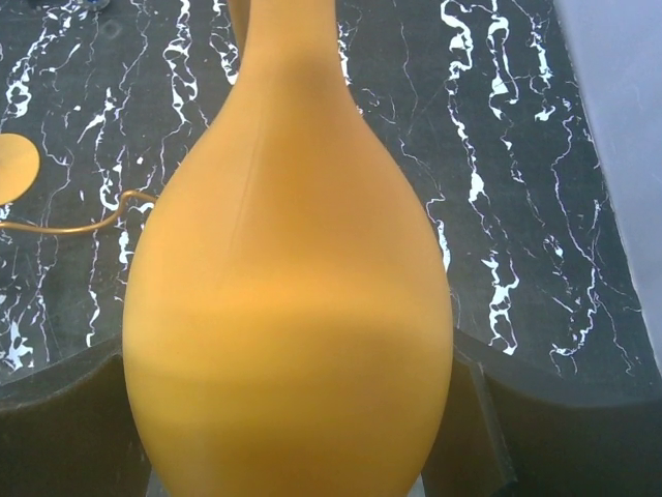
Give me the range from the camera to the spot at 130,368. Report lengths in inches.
Roughly 3 in.
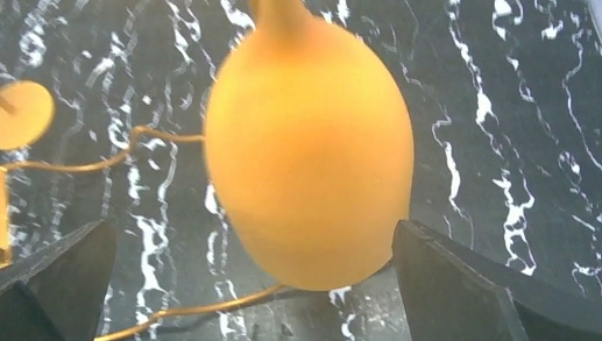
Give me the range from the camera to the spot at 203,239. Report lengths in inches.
Roughly 16 in.
